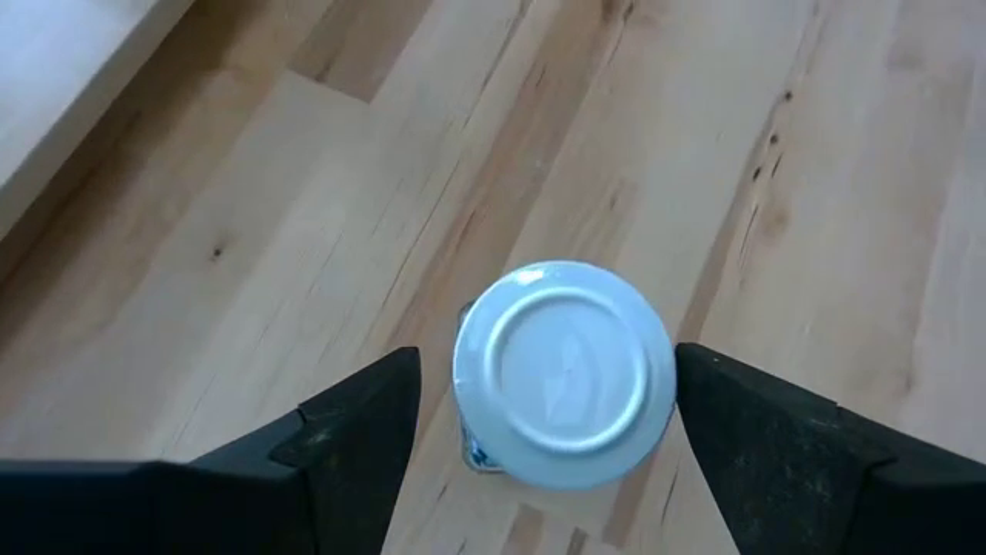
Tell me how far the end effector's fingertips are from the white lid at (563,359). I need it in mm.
13 millimetres, roughly.
